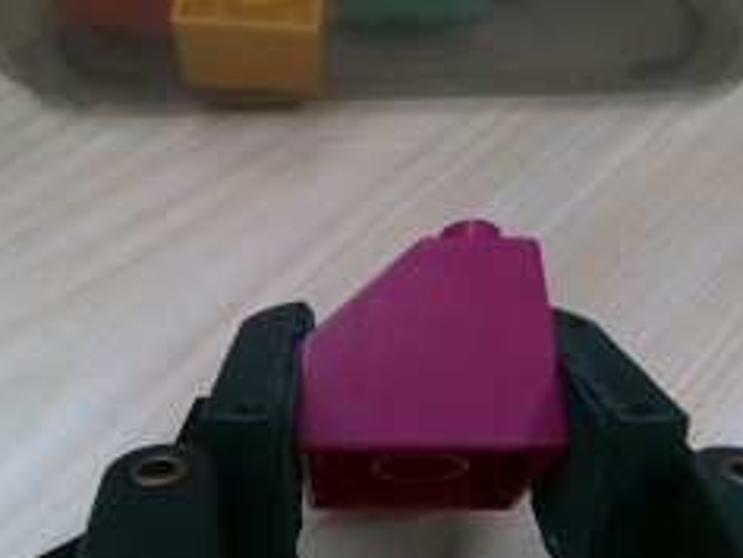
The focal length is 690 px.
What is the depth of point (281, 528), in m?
0.077
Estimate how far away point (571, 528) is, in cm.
8.2
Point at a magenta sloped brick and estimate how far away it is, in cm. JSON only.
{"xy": [429, 389], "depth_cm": 8.8}
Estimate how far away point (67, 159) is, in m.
0.161
